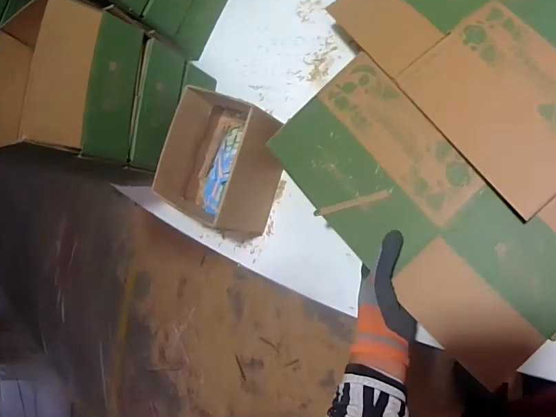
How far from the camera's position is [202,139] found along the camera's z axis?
2.341ft

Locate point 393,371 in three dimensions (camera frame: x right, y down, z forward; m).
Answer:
(0.111, 0.178, 0.428)

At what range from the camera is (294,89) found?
0.69m

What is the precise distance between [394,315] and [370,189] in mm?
156

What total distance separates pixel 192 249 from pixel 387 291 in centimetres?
149.0

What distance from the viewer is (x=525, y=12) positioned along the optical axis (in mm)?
433

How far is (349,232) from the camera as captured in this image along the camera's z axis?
527 mm

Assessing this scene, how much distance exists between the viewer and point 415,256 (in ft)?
1.56

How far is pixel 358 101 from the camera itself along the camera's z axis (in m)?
0.54

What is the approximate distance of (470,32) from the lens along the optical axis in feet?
1.54

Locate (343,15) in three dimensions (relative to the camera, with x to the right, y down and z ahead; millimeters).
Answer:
(84, -287, 591)

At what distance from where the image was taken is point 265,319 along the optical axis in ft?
5.32

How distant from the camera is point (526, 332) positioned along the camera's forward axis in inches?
15.83

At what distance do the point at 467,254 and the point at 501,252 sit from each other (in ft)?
0.13

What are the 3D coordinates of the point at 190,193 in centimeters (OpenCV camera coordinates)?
(-15.4, -2.1, 72.4)
